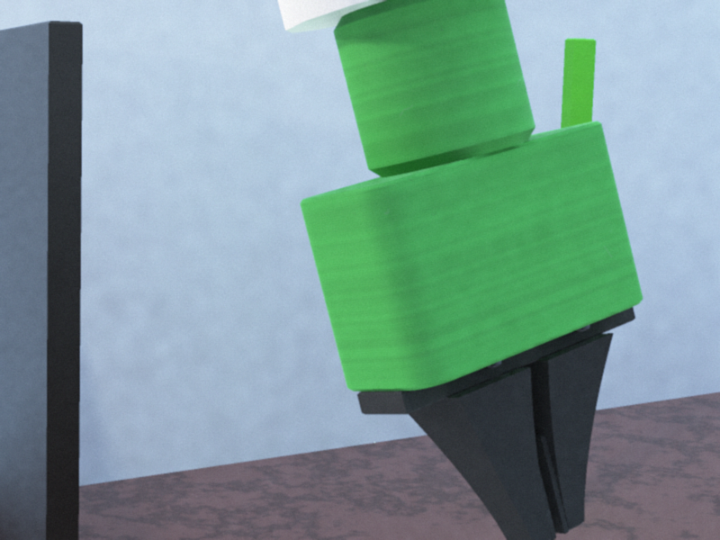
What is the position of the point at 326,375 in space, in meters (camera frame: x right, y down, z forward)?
(-0.088, 0.274, 3.872)

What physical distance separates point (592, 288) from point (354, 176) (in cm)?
345.3

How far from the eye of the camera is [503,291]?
385 millimetres

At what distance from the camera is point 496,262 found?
38.4cm

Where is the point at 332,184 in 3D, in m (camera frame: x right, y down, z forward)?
(-0.070, -0.217, 3.810)

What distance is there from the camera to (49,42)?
2.120 m

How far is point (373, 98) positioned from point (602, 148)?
6.8cm

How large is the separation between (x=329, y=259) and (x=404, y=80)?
50mm

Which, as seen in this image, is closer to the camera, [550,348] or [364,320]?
[364,320]

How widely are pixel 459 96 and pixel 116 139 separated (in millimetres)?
3122

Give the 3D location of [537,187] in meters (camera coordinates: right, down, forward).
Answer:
(0.047, -0.022, 0.395)

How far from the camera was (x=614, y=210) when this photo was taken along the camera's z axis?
1.350 feet

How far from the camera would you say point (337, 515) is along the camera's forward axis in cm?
332.0

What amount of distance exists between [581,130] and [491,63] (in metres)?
0.038

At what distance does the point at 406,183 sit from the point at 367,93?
33 millimetres

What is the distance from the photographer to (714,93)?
15.161 feet

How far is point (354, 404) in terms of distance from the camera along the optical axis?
3.938 m

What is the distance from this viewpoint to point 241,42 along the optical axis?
11.814 feet

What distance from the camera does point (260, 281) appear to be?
3.716m
